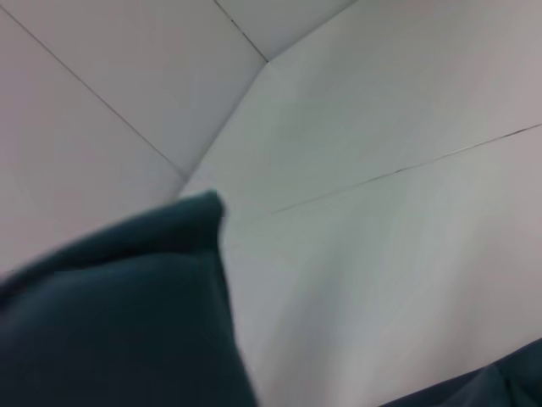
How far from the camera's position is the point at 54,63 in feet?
2.929

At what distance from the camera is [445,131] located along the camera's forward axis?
0.485 m

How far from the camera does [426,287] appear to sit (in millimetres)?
363

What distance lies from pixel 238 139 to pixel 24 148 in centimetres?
36.2

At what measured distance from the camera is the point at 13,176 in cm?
83.1

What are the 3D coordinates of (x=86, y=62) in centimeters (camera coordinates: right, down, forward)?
(-33.9, -25.8, 93.0)

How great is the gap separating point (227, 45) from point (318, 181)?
655 mm

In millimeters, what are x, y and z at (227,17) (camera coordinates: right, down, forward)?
(-108, -420, 1151)

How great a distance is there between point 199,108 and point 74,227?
364 millimetres

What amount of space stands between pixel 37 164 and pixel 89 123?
0.389 feet

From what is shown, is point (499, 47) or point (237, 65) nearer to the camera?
point (499, 47)

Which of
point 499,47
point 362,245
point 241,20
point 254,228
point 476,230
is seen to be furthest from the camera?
point 241,20

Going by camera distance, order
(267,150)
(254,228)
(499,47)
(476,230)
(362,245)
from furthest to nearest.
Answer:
(267,150) → (254,228) → (499,47) → (362,245) → (476,230)

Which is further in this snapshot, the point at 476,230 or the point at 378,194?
the point at 378,194

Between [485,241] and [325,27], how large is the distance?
81.7cm

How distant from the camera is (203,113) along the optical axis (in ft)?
3.570

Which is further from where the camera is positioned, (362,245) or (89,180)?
(89,180)

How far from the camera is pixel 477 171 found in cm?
41.1

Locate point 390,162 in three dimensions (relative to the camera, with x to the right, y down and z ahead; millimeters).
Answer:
(115, -44, 515)

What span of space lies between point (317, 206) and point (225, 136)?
533mm

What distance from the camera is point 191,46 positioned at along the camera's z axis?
108.4 centimetres

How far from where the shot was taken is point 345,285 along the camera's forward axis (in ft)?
1.412

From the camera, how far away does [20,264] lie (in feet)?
2.689
